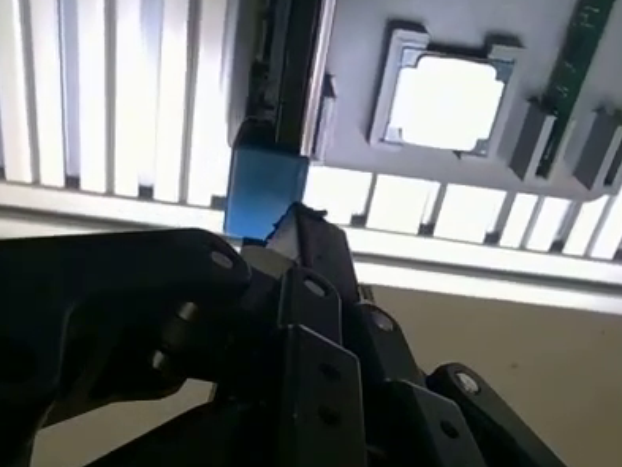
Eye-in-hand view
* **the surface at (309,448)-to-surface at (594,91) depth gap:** 0.237 m
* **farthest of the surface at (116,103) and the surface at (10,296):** the surface at (116,103)
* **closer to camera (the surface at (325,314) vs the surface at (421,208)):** the surface at (325,314)
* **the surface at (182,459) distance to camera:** 0.075 m
